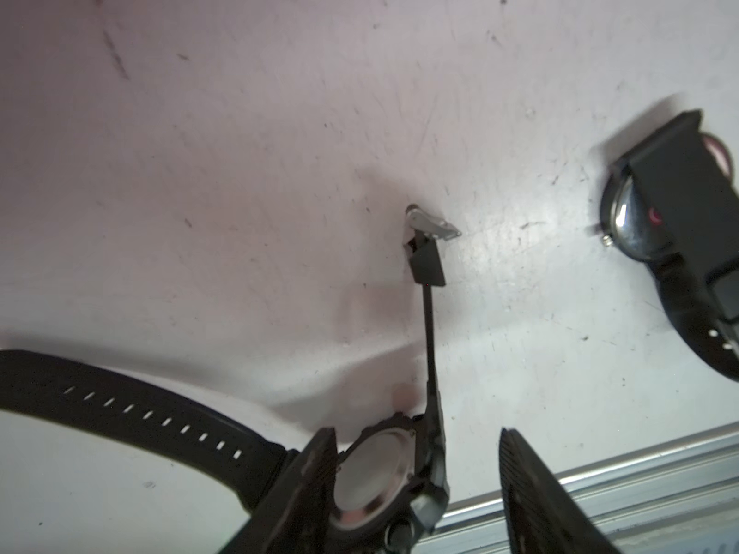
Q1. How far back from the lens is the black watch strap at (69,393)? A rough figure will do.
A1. about 10 cm

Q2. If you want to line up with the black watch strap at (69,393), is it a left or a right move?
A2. left

